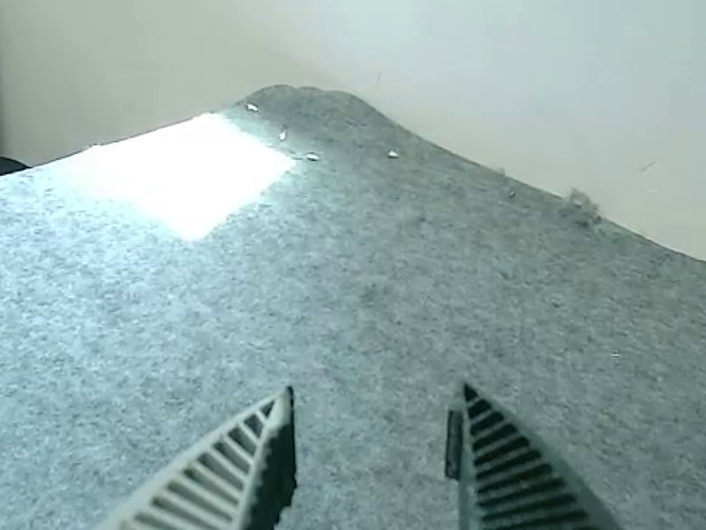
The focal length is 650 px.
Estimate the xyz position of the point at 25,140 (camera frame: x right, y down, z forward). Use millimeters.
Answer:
(-535, -203, 1095)

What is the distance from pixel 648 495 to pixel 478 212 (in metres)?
0.24

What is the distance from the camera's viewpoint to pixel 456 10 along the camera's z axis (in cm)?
50.6

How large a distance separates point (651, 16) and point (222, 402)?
0.35 meters

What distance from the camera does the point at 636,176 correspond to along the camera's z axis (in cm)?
46.4

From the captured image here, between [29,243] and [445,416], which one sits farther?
[29,243]

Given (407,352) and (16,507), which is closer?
(16,507)

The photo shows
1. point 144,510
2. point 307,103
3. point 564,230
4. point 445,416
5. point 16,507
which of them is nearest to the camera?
point 144,510

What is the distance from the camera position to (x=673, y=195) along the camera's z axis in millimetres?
453

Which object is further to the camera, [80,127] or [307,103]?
[80,127]

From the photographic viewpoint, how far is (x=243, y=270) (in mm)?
390

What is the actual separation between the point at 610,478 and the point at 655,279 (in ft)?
0.61

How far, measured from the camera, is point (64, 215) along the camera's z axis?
41.7 cm

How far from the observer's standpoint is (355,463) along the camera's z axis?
0.929 ft

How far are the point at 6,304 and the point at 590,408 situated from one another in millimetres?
305

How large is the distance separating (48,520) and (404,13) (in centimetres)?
44.4

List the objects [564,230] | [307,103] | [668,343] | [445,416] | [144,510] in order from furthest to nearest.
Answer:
[307,103] > [564,230] > [668,343] > [445,416] > [144,510]

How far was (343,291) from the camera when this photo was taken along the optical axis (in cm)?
38.4

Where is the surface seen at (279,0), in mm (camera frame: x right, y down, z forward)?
(-67, -242, 617)

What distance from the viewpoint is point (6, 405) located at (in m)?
0.29

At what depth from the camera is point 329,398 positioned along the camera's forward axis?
31.3 cm

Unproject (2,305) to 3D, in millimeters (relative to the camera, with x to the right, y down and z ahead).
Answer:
(-182, 21, 344)

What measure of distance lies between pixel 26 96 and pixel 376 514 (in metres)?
0.99
